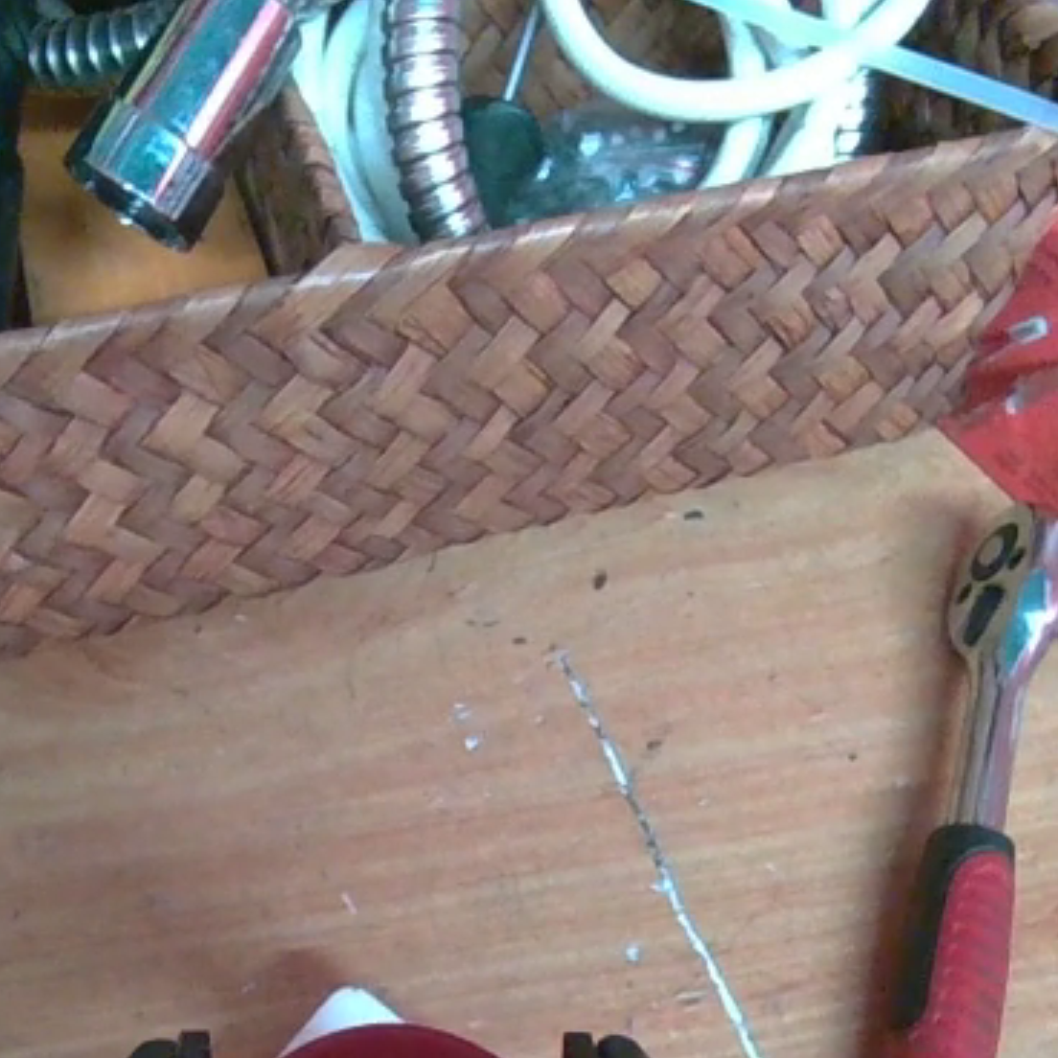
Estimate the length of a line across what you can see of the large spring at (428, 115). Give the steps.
True size ≈ 1.3 cm
Edge pixels: (388, 120), (462, 112)
Size in the image = √((462 - 388)² + (120 - 112)²) = 74 px
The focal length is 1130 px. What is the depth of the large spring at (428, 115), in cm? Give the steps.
Depth = focal length · true size / size in the image = 1130 · 1.3 / 74 = 19.9 cm
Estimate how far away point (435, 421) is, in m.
0.209
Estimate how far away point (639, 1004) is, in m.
0.213
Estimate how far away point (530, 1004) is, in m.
0.212
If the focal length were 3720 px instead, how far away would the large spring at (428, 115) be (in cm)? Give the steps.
Depth = focal length · true size / size in the image = 3720 · 1.3 / 74 = 65.4 cm
